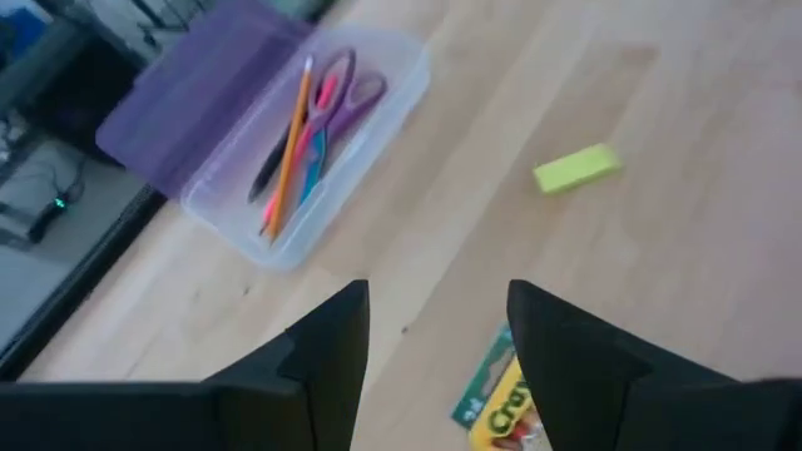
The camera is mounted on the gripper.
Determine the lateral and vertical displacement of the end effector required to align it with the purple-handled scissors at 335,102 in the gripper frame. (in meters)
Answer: The alignment correction needed for the purple-handled scissors at 335,102 in the gripper's frame is 0.072 m to the left and 0.039 m up.
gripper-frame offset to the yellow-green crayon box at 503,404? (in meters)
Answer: Go 0.037 m to the right, 0.089 m down and 0.056 m forward.
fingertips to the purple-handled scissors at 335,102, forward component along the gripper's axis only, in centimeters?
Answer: 27.6 cm ahead.
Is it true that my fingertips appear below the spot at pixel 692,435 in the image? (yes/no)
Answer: No.
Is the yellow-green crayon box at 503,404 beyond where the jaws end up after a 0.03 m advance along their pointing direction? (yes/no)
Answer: yes
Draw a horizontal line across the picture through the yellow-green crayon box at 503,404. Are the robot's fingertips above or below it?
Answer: The robot's fingertips appear above the yellow-green crayon box at 503,404 in the picture.
